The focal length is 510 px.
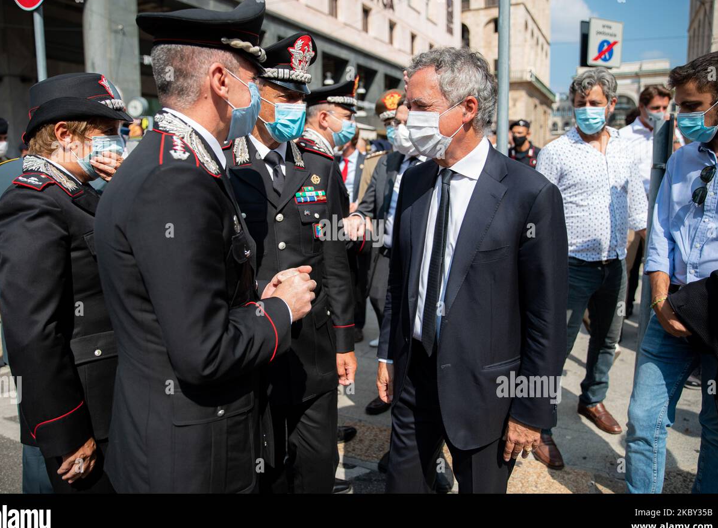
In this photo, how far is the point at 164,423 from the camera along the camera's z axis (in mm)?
1547

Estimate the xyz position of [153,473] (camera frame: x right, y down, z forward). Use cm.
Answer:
(-63, 64, 157)

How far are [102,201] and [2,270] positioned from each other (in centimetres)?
58

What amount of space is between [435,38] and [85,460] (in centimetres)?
3603

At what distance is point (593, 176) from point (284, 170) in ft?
7.31

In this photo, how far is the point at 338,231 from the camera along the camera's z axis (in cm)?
283

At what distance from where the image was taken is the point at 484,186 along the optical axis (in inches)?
80.1

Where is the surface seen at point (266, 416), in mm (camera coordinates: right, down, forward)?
(-351, 579, 1943)

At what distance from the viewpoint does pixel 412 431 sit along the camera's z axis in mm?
2216

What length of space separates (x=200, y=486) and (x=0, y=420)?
149 inches

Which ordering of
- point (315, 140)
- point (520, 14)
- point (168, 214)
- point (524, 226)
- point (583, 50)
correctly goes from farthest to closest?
point (520, 14) → point (583, 50) → point (315, 140) → point (524, 226) → point (168, 214)

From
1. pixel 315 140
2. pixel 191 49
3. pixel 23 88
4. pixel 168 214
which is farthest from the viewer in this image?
pixel 23 88

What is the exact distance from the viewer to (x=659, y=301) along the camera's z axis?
249 centimetres

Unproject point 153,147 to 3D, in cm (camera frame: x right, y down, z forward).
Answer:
(-61, -35, 151)

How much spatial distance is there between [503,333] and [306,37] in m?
1.93

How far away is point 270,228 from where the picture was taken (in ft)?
8.35

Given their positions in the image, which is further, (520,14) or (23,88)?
(520,14)

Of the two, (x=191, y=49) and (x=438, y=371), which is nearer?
(x=191, y=49)

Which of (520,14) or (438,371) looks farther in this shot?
(520,14)

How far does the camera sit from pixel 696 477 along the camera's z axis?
2.53 metres

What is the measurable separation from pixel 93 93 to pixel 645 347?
2.92m

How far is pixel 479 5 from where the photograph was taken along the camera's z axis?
154ft

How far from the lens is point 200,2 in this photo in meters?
16.1
